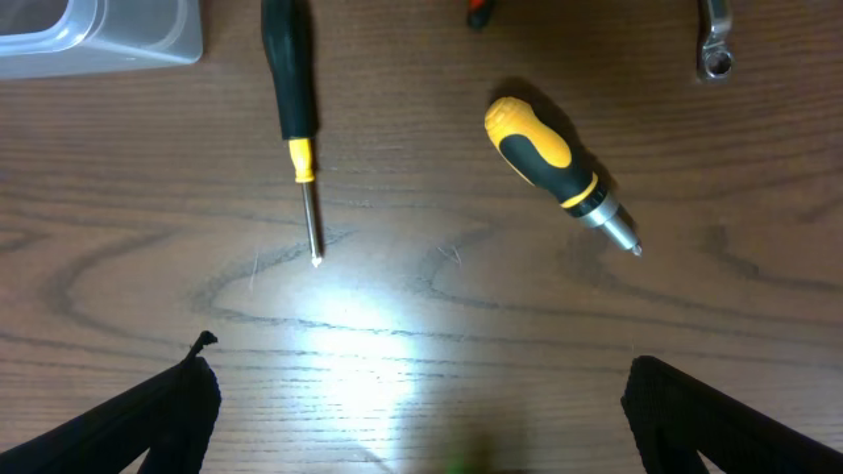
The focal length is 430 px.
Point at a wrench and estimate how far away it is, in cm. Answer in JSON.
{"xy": [715, 59], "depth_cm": 22.3}
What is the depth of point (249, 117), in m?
0.245
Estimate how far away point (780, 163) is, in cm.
23.7
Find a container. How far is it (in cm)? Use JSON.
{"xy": [66, 37], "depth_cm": 14.7}
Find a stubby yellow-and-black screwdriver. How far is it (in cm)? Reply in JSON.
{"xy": [531, 145], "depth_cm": 21.2}
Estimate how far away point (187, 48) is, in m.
0.226
